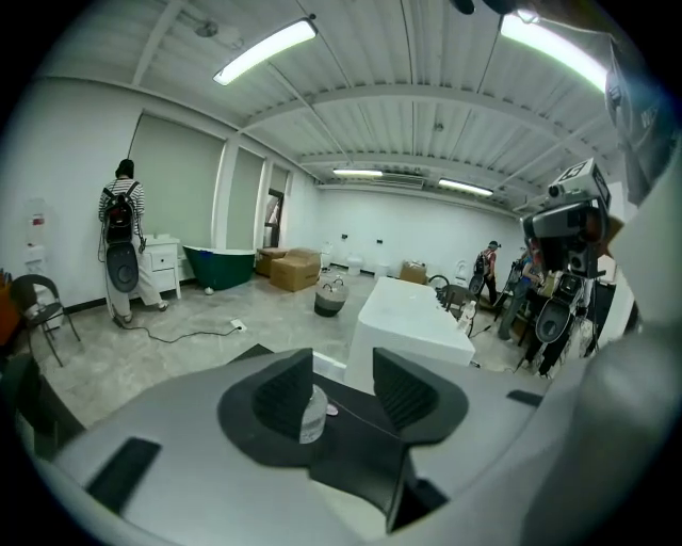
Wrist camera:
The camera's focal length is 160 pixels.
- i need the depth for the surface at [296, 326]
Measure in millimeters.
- 1686 mm.
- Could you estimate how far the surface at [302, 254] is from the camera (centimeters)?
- 289 cm.
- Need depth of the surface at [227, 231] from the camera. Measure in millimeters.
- 2638 mm.
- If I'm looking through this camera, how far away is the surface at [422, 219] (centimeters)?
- 401 cm.
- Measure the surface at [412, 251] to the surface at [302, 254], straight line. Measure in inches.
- 121 in.
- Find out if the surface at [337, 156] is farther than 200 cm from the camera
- Yes.
